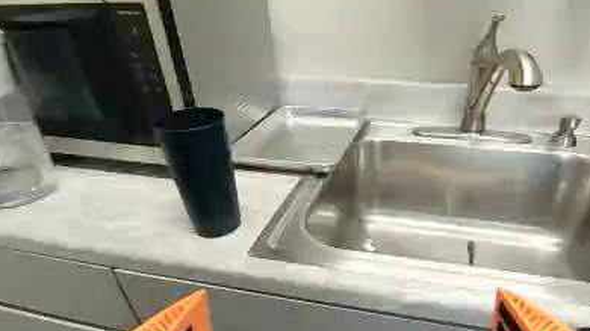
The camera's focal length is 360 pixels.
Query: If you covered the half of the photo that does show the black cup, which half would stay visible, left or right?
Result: right
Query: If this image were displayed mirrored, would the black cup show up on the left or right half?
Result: right
